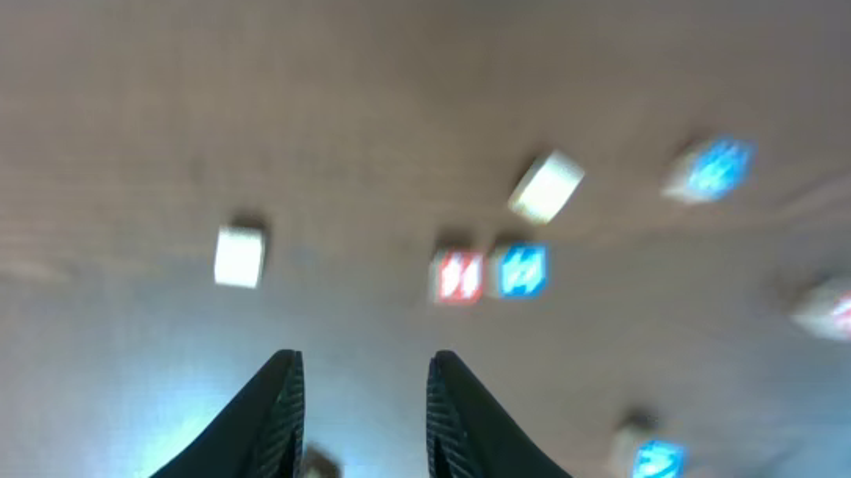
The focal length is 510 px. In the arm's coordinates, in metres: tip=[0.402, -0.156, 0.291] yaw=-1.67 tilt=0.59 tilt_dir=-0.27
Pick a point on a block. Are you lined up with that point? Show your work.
Block: pixel (550, 181)
Going straight down, the gripper lands at: (316, 286)
Offset right in the picture ≈ 0.172 m
Offset up in the picture ≈ 0.080 m
Picture right, in the arm's axes = (cos(yaw), sin(yaw)) = (cos(-1.67), sin(-1.67)) = (-0.099, -0.995)
Picture up, in the arm's axes = (-sin(yaw), cos(yaw)) = (0.995, -0.099)
Move = offset right × picture right + offset up × picture up = 0.172 × (-0.099, -0.995) + 0.080 × (0.995, -0.099) = (0.063, -0.179) m
Goal = tip + move = (0.402, -0.156) + (0.063, -0.179) = (0.465, -0.335) m
Distance to move = √(0.063² + (-0.179)²) = 0.190 m
Lined up (within 0.02 m)? 0.190 ≥ 0.02, so no
